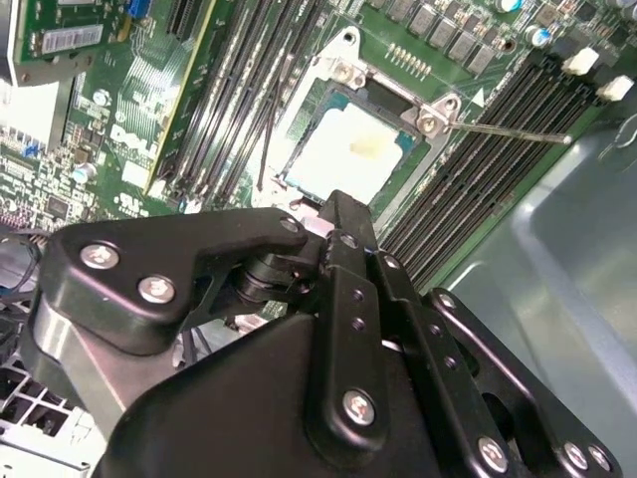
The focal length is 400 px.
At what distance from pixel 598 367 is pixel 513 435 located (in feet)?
0.196

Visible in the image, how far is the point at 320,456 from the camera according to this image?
0.201ft

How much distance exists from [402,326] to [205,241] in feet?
0.176

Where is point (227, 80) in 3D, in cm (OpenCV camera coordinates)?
(-4.2, -7.4, 18.5)

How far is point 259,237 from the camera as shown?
0.104 m

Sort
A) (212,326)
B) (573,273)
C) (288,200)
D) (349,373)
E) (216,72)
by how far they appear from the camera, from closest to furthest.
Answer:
1. (349,373)
2. (573,273)
3. (216,72)
4. (288,200)
5. (212,326)

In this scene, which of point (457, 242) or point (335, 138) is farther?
point (457, 242)

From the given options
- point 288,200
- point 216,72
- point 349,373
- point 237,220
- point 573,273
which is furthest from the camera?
point 288,200

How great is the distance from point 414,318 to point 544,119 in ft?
0.460

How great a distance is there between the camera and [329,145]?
0.192 metres

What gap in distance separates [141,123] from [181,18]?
5.9 cm

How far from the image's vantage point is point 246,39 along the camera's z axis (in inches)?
6.94

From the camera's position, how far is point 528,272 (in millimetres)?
184

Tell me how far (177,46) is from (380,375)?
0.174 metres

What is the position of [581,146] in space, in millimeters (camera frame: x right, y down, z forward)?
(129, -43, 190)

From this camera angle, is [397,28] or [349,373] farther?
[397,28]

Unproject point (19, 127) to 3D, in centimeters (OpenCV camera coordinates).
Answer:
(-15.2, -5.5, 19.8)

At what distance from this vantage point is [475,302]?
20.7 cm

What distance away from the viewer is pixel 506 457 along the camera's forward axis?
6.9 centimetres

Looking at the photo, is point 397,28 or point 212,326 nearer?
point 397,28

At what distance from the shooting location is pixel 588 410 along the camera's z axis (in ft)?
0.422

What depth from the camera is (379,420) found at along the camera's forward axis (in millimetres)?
64

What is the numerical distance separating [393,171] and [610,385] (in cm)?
12.5
